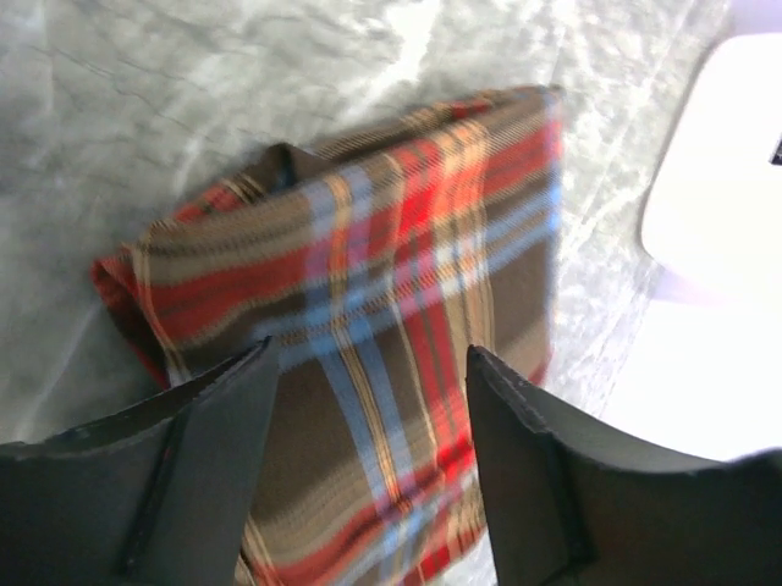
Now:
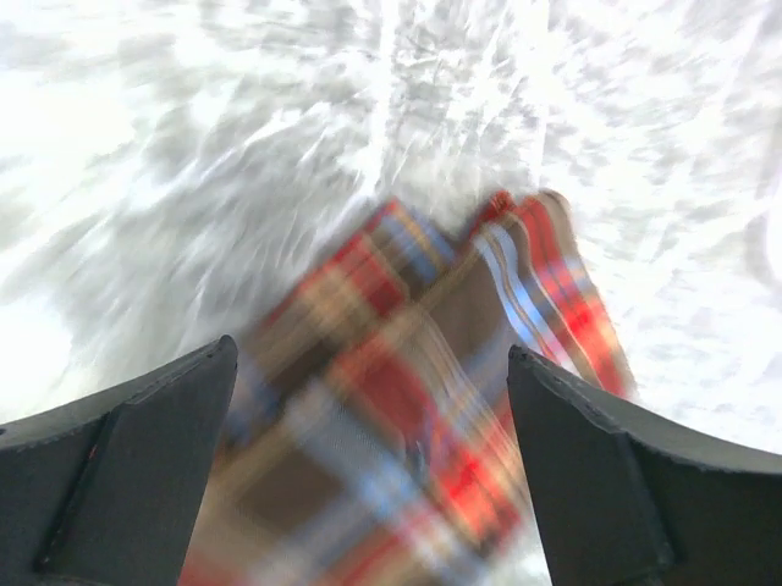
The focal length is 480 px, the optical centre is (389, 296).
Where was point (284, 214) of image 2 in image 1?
[319, 65]
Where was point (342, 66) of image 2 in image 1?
out of view
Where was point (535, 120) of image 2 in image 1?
[554, 39]
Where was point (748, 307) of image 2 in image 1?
[621, 271]
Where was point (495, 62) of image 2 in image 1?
out of view
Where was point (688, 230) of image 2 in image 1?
[610, 192]
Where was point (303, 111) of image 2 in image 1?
out of view
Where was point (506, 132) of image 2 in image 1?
[532, 42]
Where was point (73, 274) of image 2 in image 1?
out of view
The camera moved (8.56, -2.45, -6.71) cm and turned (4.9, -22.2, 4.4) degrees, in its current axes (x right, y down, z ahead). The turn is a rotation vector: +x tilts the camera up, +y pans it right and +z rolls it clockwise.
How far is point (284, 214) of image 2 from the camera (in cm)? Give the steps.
In image 1: (319, 65)
Lens distortion: small
With the camera's turn undone = (319, 65) rotated by (-4.9, 22.2, -4.4) degrees = (491, 110)
Parallax in x = 491 - 284 = 207 px
Pixels from centre = 491 - 389 = 102 px
Depth = (focal length * move right - pixels from centre * move ahead) / parallax = (480 * 8.56 - 102 * (-6.71)) / 207 = (4108.8 - (-684.42)) / 207 = 4793.22 / 207 = 23.2 cm
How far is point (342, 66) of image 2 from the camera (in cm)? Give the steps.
In image 1: out of view, so can't triangulate
Estimated depth: about 22.7 cm
